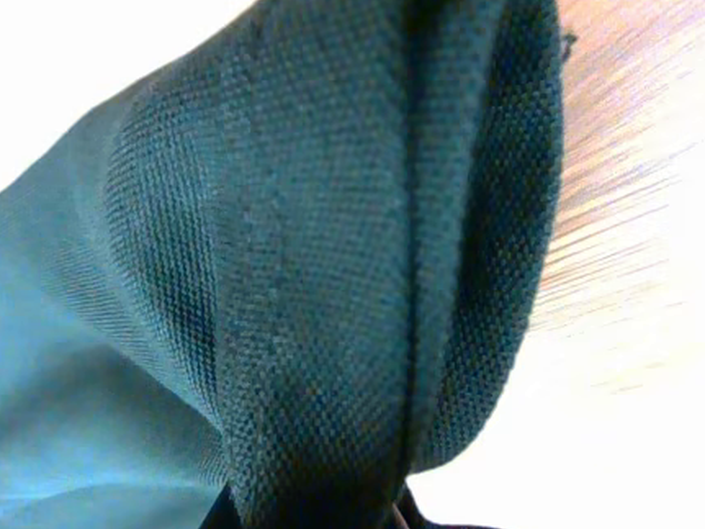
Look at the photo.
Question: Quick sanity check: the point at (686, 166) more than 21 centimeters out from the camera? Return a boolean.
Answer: False

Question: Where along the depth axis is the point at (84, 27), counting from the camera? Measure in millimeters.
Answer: I'd estimate 142 millimeters.

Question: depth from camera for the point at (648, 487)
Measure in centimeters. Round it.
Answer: 17 centimeters from the camera.

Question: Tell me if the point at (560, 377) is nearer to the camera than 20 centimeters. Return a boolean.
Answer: True

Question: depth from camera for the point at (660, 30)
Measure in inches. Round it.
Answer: Its depth is about 5 inches.

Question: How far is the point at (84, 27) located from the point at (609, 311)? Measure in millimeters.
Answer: ~164 millimeters

